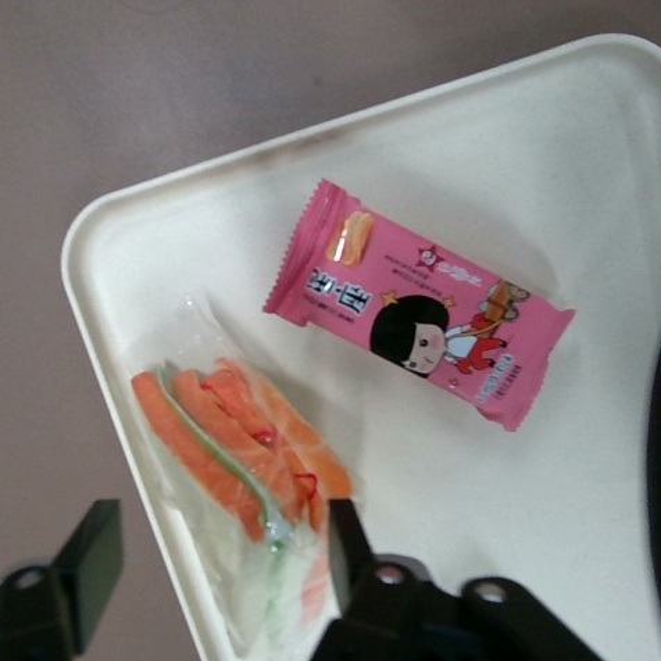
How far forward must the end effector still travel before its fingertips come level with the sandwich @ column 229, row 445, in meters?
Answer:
Still 0.076 m.
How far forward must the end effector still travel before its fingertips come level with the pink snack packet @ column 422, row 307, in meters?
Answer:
Still 0.060 m.
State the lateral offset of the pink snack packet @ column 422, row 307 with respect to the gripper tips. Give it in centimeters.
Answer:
Best guess: 7.2 cm right.
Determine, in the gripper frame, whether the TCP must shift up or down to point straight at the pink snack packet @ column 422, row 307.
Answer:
Go up.
